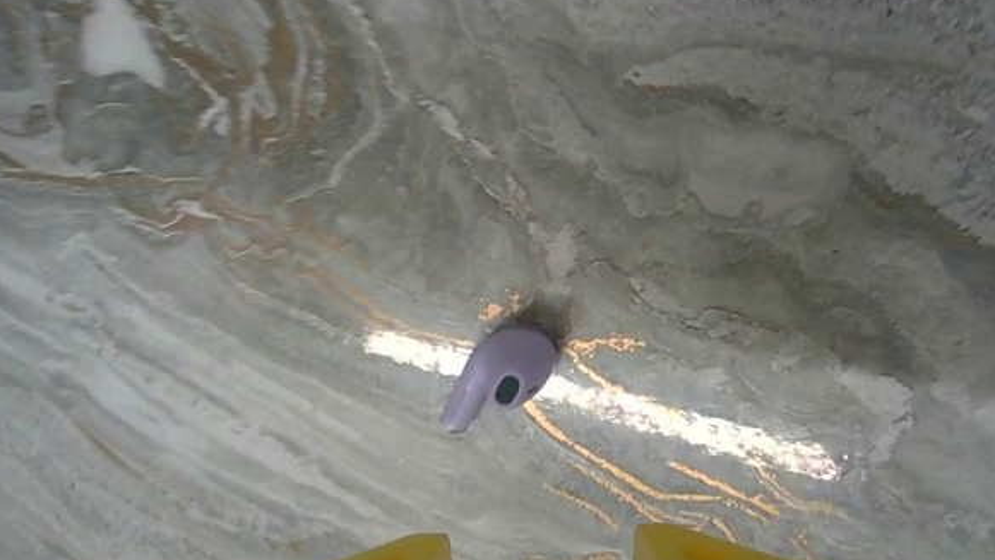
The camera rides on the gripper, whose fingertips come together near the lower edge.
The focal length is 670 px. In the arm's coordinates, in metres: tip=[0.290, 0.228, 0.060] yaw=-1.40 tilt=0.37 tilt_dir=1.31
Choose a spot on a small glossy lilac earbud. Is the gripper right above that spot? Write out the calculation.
Small glossy lilac earbud: at (507, 369)
Going straight down, the gripper lands at: (614, 420)
Error right in the picture ≈ -0.017 m
Error up in the picture ≈ 0.015 m
Picture right, in the arm's axes = (cos(yaw), sin(yaw)) = (cos(-1.40), sin(-1.40)) = (0.170, -0.985)
Picture up, in the arm's axes = (-sin(yaw), cos(yaw)) = (0.985, 0.170)
Move = error right × picture right + error up × picture up = -0.017 × (0.170, -0.985) + 0.015 × (0.985, 0.170) = (0.012, 0.019) m
New position = tip + move = (0.290, 0.228) + (0.012, 0.019) = (0.302, 0.247) m
Length of the move = √(0.012² + 0.019²) = 0.022 m
Lined up (within 0.02 m)? 0.022 ≥ 0.02, so no
